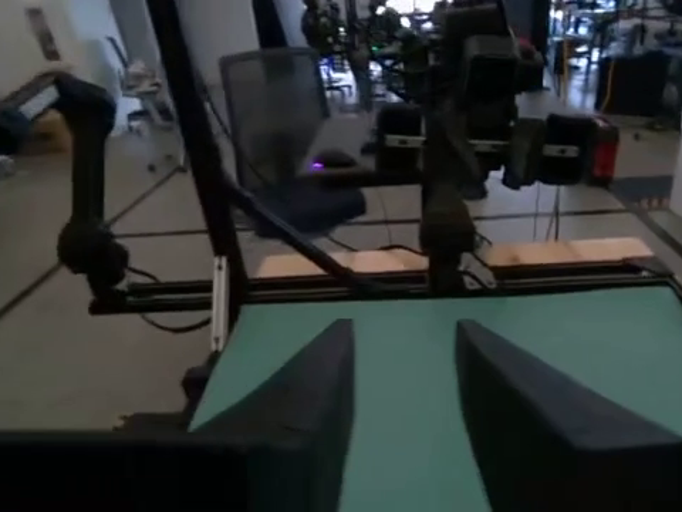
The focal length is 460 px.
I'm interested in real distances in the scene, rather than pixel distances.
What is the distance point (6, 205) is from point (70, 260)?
3959mm

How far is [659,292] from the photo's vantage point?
0.72 meters

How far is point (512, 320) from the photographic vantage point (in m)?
0.70

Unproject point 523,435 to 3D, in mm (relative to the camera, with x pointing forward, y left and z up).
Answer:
(70, -28, -28)

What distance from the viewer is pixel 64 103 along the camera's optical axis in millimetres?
746

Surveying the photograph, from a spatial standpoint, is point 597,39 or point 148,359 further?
point 597,39

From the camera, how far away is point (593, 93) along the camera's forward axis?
439.7cm

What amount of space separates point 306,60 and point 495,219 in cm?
150.9

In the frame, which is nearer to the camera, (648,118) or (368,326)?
(368,326)

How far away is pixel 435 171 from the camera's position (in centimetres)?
42.8

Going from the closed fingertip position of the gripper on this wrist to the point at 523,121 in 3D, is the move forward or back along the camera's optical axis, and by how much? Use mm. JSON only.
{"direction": "forward", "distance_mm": 269}

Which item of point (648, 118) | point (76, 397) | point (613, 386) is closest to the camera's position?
point (613, 386)

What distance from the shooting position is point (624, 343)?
0.64 m

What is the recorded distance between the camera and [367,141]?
54.31 inches

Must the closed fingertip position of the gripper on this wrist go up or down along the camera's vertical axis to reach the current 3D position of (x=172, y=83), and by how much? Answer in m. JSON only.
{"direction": "up", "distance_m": 0.256}

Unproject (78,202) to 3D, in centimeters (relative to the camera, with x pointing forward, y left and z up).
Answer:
(77.4, 42.6, 8.7)

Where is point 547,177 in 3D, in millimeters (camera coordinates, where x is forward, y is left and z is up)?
(403, -185, 70)

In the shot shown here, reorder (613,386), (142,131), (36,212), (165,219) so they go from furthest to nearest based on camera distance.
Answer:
(142,131), (36,212), (165,219), (613,386)

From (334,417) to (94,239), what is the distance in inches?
32.48

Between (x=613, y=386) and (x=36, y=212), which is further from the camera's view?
(x=36, y=212)

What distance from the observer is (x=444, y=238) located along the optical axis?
728mm

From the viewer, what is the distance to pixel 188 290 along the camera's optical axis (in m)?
0.86

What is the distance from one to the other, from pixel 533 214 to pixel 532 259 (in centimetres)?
224.5

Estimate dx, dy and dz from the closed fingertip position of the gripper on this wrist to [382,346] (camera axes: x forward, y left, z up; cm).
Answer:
(58.1, -4.8, -11.6)

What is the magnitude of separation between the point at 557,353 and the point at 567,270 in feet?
0.71

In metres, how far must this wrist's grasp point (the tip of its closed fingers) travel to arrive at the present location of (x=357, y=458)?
0.47

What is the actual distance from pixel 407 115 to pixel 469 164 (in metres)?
0.08
